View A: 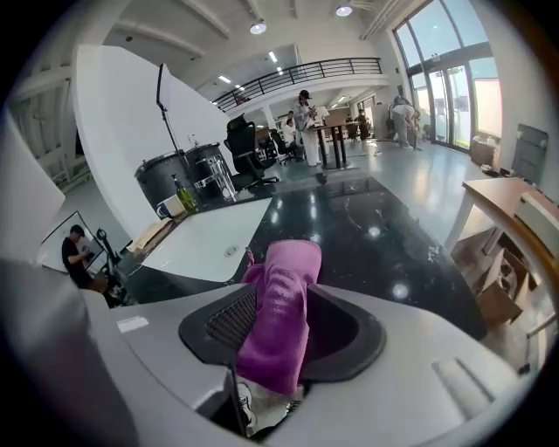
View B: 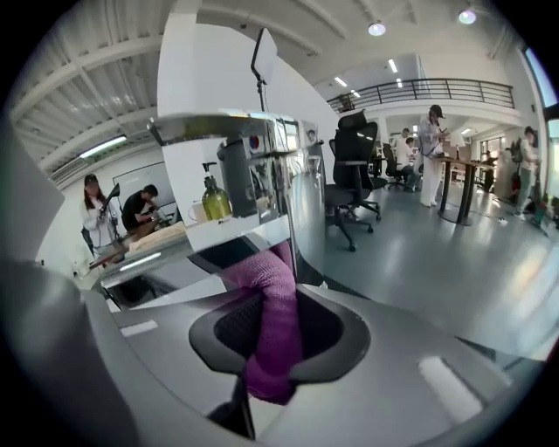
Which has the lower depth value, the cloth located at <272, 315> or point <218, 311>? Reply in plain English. That's point <218, 311>.
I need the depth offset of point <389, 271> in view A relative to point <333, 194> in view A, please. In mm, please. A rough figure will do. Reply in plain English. Just about -169 millimetres.
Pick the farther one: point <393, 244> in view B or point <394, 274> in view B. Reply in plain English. I'd go with point <393, 244> in view B.
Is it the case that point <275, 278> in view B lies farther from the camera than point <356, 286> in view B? no
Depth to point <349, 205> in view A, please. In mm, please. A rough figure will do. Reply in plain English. It's about 234 millimetres away.
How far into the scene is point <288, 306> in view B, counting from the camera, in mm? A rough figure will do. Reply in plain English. The camera is 97 millimetres from point <288, 306> in view B.
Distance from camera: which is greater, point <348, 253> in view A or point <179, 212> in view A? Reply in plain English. Point <179, 212> in view A is further away.
